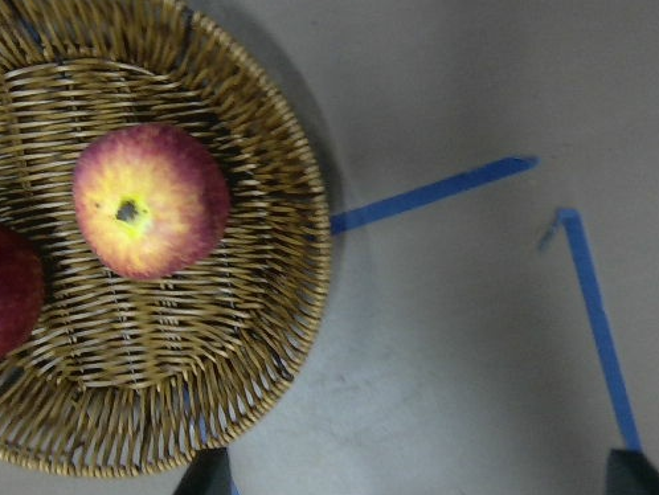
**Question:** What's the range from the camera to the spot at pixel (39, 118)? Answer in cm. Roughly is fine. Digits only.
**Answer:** 33

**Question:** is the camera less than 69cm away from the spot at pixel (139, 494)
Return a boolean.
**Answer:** True

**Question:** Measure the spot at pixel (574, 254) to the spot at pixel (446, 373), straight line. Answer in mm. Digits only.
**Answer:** 98

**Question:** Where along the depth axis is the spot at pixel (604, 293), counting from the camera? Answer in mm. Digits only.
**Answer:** 337

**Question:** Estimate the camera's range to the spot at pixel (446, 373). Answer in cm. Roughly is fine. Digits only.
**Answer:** 35

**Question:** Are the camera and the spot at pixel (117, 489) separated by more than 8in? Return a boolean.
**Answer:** True

